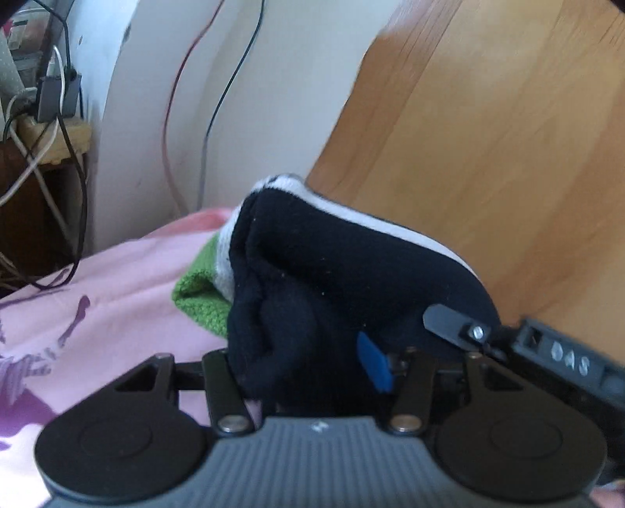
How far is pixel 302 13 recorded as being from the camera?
0.247 meters

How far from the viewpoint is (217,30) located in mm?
257

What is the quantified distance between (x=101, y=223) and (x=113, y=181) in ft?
0.203

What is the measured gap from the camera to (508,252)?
238 mm

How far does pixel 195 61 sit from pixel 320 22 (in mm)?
156

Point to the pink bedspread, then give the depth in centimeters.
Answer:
(98, 305), 15.7 centimeters

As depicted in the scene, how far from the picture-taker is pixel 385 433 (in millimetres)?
56

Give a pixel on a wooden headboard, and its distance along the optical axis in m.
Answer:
(488, 137), 0.211 m

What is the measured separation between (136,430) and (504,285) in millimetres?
304

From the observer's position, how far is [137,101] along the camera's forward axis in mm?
253

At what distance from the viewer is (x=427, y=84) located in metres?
0.218

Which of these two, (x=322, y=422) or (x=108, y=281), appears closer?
(x=322, y=422)

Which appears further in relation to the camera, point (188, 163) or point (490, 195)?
point (188, 163)

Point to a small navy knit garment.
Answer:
[313, 289]

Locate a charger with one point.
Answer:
(55,98)

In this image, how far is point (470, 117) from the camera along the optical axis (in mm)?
212

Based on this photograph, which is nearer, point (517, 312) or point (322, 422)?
point (322, 422)

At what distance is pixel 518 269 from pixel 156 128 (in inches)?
17.39

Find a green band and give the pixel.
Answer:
(199, 301)

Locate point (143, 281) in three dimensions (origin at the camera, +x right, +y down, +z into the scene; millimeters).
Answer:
(-131, 13, 193)

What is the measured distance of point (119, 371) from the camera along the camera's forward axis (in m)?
0.135

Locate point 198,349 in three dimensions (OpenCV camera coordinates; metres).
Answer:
(-0.079, 0.056, 0.178)
